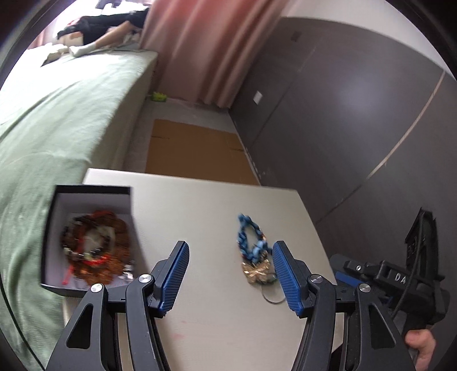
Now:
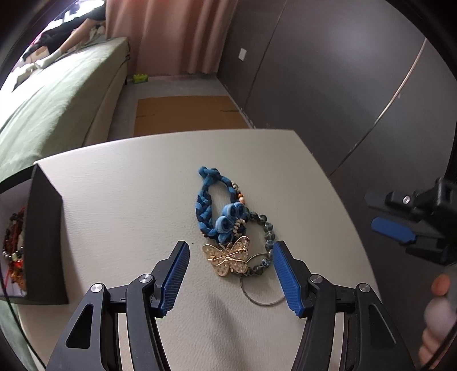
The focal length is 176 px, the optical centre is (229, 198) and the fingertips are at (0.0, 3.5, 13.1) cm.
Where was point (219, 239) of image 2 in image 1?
[253, 260]
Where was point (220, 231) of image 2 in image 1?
[255, 256]
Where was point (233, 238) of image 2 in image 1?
[260, 261]
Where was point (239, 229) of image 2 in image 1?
[264, 256]
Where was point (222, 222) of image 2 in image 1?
[257, 251]
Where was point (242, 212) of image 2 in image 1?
[266, 246]
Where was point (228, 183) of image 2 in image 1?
[256, 227]
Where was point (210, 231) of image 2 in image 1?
[248, 255]
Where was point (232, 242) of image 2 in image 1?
[259, 263]
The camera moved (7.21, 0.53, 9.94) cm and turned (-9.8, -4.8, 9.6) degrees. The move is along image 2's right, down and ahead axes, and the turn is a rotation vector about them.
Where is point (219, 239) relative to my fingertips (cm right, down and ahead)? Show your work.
Match in image 1: (253, 260)
Lens distortion: small
With the camera's turn undone = (253, 260) rotated by (9.8, 4.8, -9.6) degrees = (274, 223)
Parallax in x = 274 - 219 = 55 px
Pixels from centre = 274 - 229 = 45 px
Depth = (focal length × move right - pixels from centre × move ahead) / parallax = (176 × 7.21 - 45 × 9.94) / 55 = (1268.96 - 447.3) / 55 = 821.66 / 55 = 14.9 cm
Right of the camera = (x - centre x) × depth / focal length = (219 - 229) × 14.9 / 176 = -0.8 cm
Down from the camera = (y - centre y) × depth / focal length = (239 - 198) × 14.9 / 176 = 3.5 cm
Offset = (right, down, depth) - fingertips = (-0.8, 3.5, 14.9) - (0.0, 3.5, 13.1) = (-0.8, 0.0, 1.8) cm
Would closing now pinch that exact spot? no
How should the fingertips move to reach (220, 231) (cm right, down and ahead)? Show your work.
Match in image 1: (255, 256)
Lens distortion: small
With the camera's turn undone = (255, 256) rotated by (9.8, 4.8, -9.6) degrees = (276, 219)
Parallax in x = 276 - 220 = 56 px
Pixels from centre = 276 - 229 = 47 px
Depth = (focal length × move right - pixels from centre × move ahead) / parallax = (176 × 7.21 - 47 × 9.94) / 56 = (1268.96 - 467.18) / 56 = 801.78 / 56 = 14.3 cm
Right of the camera = (x - centre x) × depth / focal length = (220 - 229) × 14.3 / 176 = -0.7 cm
Down from the camera = (y - centre y) × depth / focal length = (231 - 198) × 14.3 / 176 = 2.7 cm
Offset = (right, down, depth) - fingertips = (-0.7, 2.7, 14.3) - (0.0, 3.5, 13.1) = (-0.7, -0.8, 1.2) cm
Would closing now pinch that exact spot? maybe
